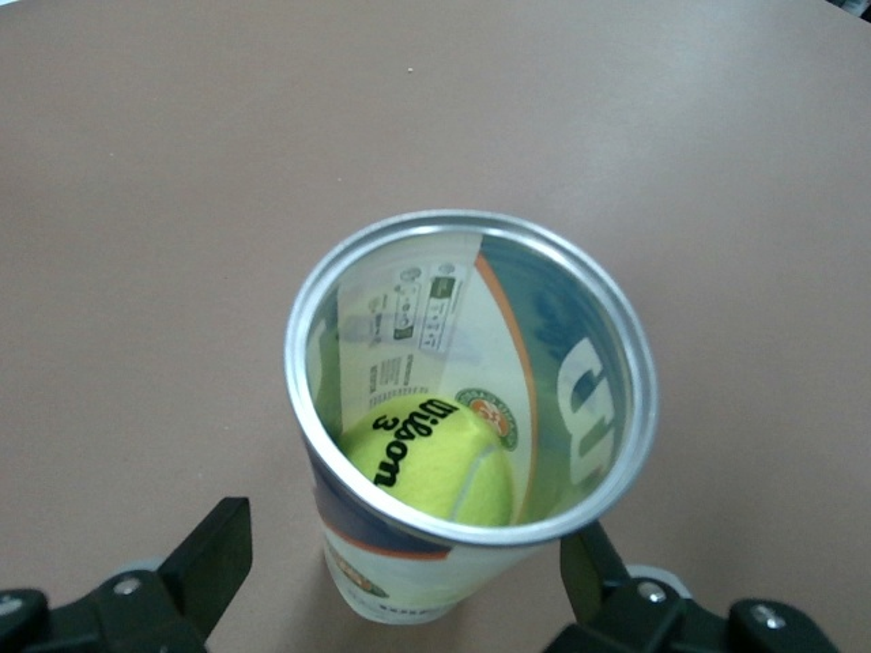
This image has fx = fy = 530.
Operator: Q: in the gripper's own frame, how should the end effector translate to align with the yellow-green tennis ball @ column 433, row 464?
Robot: Approximately 8 mm to the right and 20 mm up.
